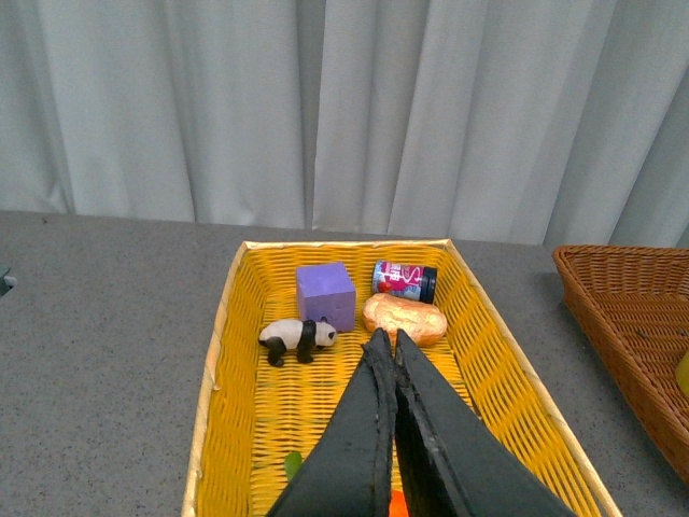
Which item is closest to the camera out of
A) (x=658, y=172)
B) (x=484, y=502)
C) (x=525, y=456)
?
(x=484, y=502)

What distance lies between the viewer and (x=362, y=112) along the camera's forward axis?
59.8 centimetres

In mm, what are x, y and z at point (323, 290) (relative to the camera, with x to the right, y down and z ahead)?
(-22, 27, 461)

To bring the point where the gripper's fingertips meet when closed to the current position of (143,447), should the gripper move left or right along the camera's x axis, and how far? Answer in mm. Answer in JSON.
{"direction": "left", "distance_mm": 185}

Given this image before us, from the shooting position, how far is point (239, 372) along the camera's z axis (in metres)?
0.40

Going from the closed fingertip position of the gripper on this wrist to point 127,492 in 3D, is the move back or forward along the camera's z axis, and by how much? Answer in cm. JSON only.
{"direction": "forward", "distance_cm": 23.7}

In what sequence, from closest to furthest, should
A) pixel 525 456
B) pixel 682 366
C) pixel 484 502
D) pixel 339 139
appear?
pixel 484 502 → pixel 525 456 → pixel 682 366 → pixel 339 139

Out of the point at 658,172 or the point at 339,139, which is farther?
the point at 658,172

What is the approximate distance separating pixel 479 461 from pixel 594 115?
71.7 cm

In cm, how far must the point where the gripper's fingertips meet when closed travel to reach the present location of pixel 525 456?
32.1

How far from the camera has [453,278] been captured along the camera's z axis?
53.3 centimetres

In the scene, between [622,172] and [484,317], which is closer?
[484,317]

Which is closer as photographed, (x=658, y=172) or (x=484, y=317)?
(x=484, y=317)

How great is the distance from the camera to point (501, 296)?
1.934 feet

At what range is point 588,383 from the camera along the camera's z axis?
0.46 meters

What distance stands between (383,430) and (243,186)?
0.66 m

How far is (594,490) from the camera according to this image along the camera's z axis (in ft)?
0.97

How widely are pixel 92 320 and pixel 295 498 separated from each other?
0.54m

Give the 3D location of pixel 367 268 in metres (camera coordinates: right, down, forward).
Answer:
(0.031, 0.005, 0.572)

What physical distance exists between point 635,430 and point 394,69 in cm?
50.8

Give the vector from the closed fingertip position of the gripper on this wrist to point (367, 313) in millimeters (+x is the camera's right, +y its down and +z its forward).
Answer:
(16, 36, 378)

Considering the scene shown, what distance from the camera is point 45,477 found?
0.35 meters

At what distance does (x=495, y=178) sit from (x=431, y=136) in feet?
0.43

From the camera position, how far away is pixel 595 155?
66.0 centimetres

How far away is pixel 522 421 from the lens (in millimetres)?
369

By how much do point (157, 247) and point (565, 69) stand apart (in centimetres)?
62.6

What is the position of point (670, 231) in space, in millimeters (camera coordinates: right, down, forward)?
(542, -57, 708)
